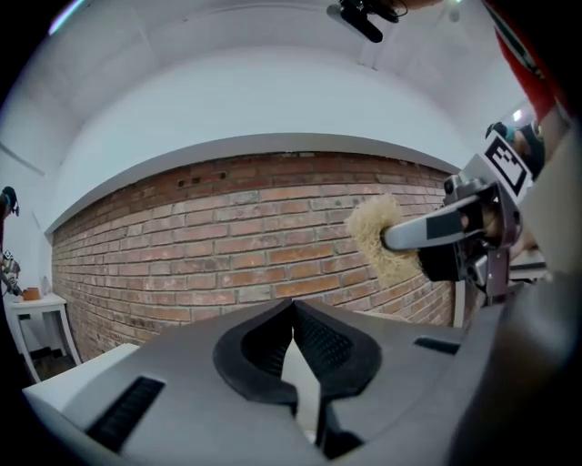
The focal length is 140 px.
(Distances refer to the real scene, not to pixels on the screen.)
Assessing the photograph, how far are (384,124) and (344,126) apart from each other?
0.28 metres

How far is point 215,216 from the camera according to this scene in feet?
1.54

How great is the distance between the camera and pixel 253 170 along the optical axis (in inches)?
20.54

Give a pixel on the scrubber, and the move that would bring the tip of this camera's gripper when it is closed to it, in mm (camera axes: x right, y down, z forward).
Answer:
(377,233), offset (79, -53, 14)

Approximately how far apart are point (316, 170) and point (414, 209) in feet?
1.85

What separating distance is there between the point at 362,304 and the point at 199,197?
763 millimetres

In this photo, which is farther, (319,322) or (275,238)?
(275,238)

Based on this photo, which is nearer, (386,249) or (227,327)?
(227,327)

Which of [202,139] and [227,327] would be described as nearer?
[227,327]

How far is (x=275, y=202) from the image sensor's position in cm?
50.4

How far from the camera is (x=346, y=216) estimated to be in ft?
1.72

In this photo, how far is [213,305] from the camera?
1.340 ft

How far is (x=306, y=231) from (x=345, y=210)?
0.606ft

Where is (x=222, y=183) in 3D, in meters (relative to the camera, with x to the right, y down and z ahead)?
(-0.275, -0.199, 0.498)

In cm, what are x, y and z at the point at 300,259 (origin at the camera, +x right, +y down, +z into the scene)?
(3.2, 9.3, 47.1)

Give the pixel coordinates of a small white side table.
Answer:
(37,306)

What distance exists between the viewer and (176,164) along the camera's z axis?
42.8 centimetres

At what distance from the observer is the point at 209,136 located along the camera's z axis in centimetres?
37.9

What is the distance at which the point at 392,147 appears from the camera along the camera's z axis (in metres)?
0.50
